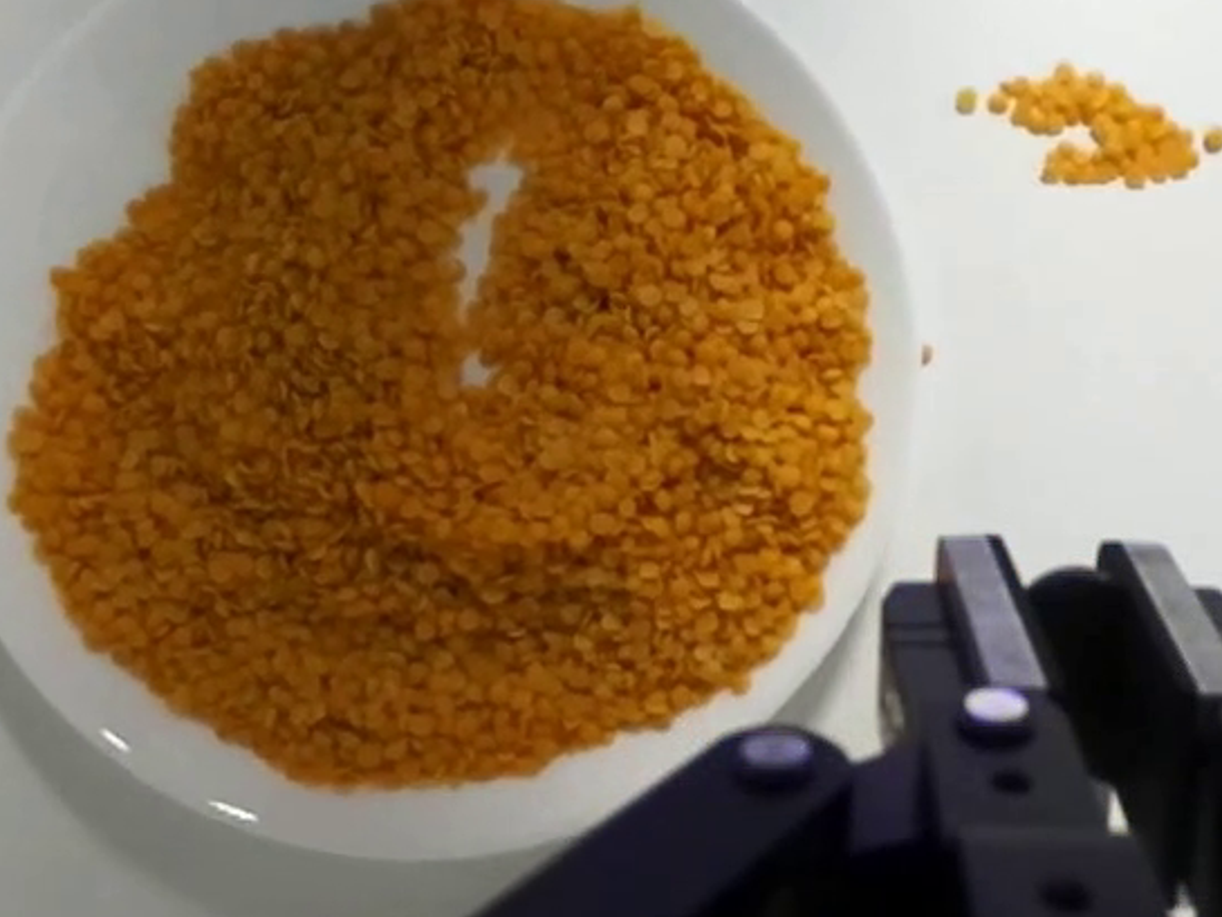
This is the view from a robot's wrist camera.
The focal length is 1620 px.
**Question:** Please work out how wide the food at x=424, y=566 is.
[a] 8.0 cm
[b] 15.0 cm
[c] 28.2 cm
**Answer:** [b]

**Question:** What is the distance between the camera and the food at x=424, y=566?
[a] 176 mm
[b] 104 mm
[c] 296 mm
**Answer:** [c]

